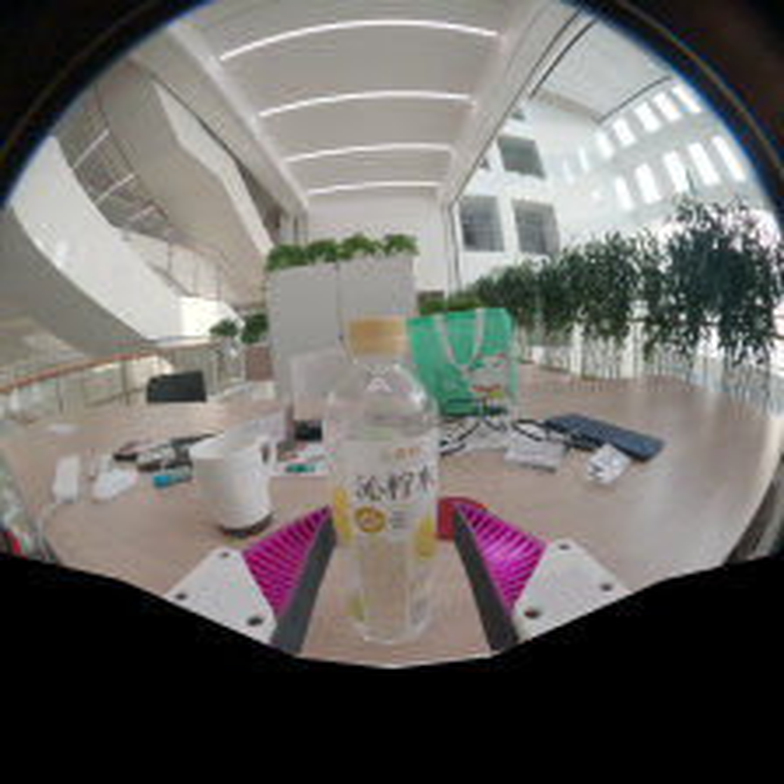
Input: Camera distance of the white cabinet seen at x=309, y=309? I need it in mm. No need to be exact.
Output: about 2988 millimeters
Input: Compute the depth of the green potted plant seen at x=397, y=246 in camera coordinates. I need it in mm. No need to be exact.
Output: about 2992 millimeters
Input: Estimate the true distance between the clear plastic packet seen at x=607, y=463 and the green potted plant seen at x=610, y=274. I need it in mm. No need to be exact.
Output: about 2690 millimeters
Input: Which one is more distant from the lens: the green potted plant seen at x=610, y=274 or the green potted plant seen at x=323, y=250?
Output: the green potted plant seen at x=323, y=250
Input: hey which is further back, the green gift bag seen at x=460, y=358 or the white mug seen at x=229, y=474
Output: the green gift bag
